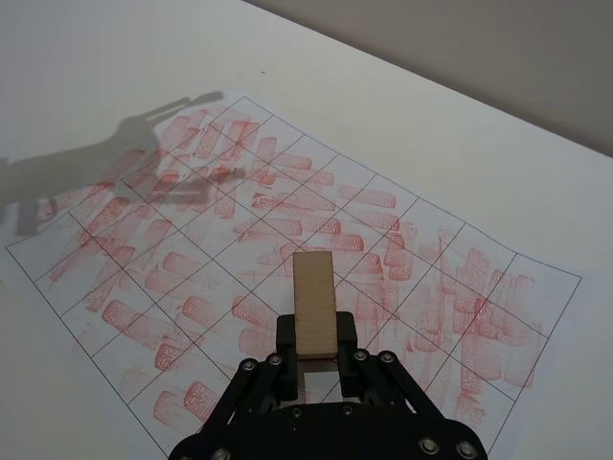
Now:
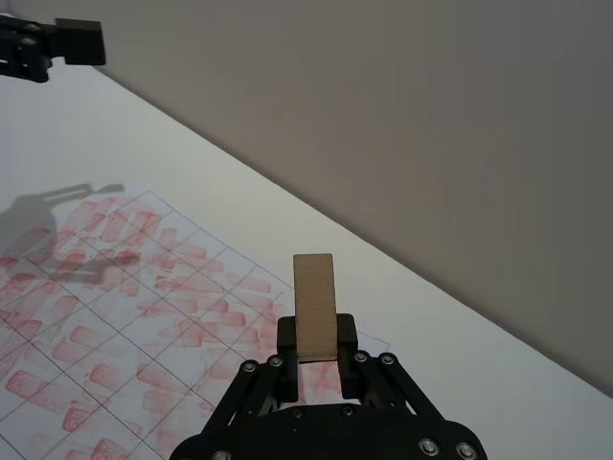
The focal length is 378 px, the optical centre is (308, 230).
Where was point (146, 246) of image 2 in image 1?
[242, 160]
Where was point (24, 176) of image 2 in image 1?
[121, 99]
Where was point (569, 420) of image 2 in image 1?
out of view
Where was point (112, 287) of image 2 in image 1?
[206, 208]
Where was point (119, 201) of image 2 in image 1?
[212, 112]
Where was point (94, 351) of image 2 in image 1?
[186, 280]
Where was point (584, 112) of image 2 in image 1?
out of view
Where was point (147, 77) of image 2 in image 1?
out of view
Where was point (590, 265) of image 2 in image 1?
out of view
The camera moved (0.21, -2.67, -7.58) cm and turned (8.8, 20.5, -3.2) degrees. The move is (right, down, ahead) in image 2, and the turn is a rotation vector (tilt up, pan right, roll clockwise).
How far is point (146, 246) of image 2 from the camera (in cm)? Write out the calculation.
Match in image 1: (242, 160)
Lens distortion: small
Corrected for the turn = (242, 160) rotated by (-8.8, -20.5, 3.2) degrees = (92, 206)
Disparity in x = 92 - 146 = -54 px
Pixels from centre = 92 - 308 = -216 px
Depth = (focal length * move right - pixels from centre * move ahead) / disparity = (378 * 0.21 - (-216) * (-7.58)) / (-54) = (79.38 - 1637.28) / (-54) = -1557.9 / (-54) = 28.9 cm
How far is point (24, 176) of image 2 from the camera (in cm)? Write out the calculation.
Match in image 1: (121, 99)
Lens distortion: small
Corrected for the turn = (121, 99) rotated by (-8.8, -20.5, 3.2) degrees = (-68, 117)
Disparity in x = -68 - 24 = -92 px
Pixels from centre = -68 - 308 = -376 px
Depth = (focal length * move right - pixels from centre * move ahead) / disparity = (378 * 0.21 - (-376) * (-7.58)) / (-92) = (79.38 - 2850.08) / (-92) = -2770.7 / (-92) = 30.1 cm
